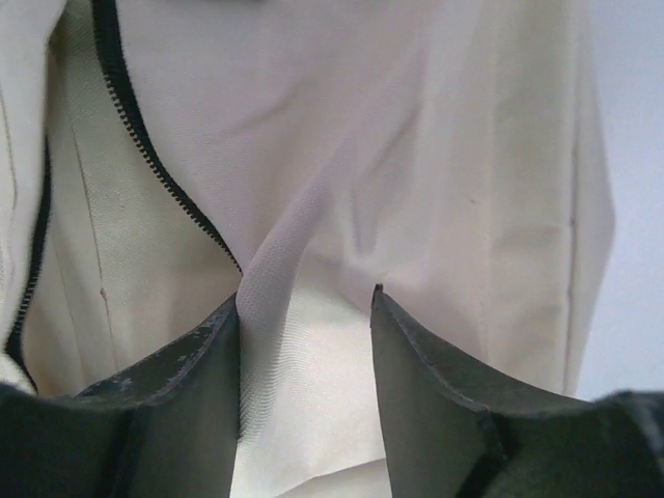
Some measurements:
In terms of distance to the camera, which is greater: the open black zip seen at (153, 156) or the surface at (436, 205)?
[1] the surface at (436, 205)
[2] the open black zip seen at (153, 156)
1
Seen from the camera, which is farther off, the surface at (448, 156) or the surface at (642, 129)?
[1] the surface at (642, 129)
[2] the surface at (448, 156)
1
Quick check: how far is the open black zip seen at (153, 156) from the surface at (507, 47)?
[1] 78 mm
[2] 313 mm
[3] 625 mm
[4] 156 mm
4
